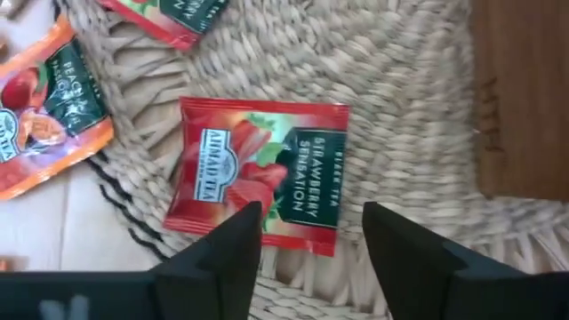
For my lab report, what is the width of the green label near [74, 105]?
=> Measured across, the green label near [74, 105] comes to 2.5 cm.
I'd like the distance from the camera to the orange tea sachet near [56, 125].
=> The orange tea sachet near [56, 125] lies at roughly 13.7 cm from the camera.
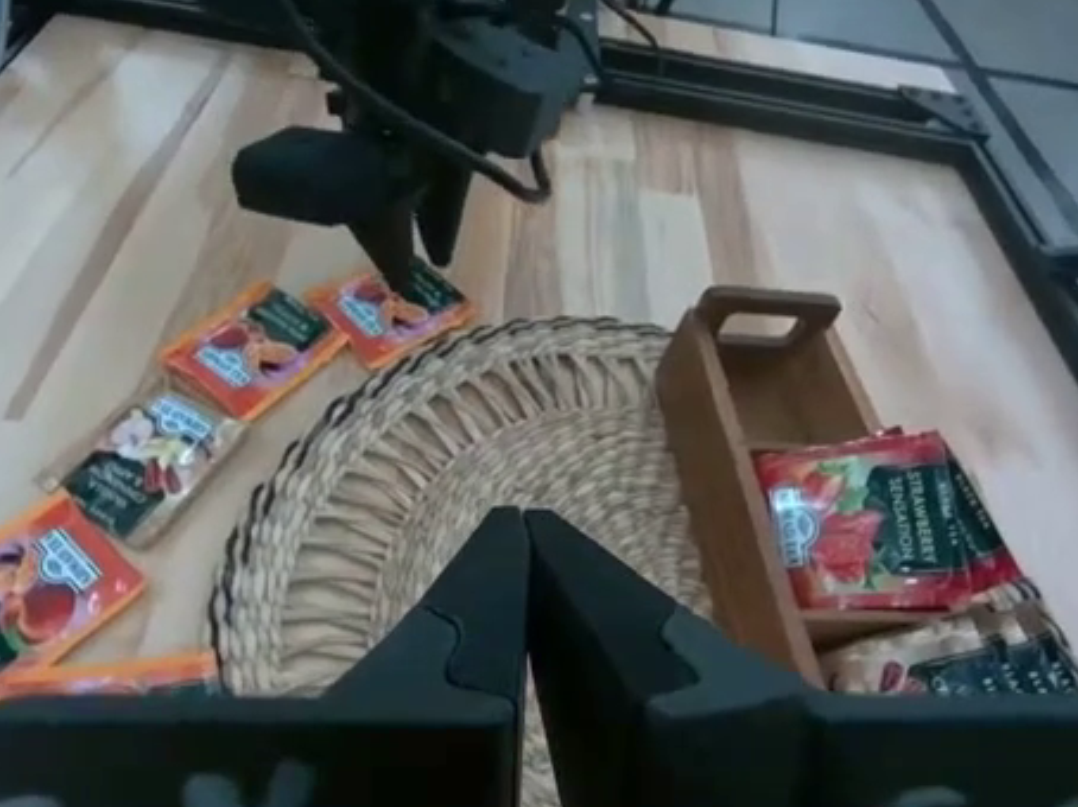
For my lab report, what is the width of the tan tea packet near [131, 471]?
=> Measured across, the tan tea packet near [131, 471] comes to 7.2 cm.
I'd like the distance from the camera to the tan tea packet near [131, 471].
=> The tan tea packet near [131, 471] lies at roughly 34.4 cm from the camera.
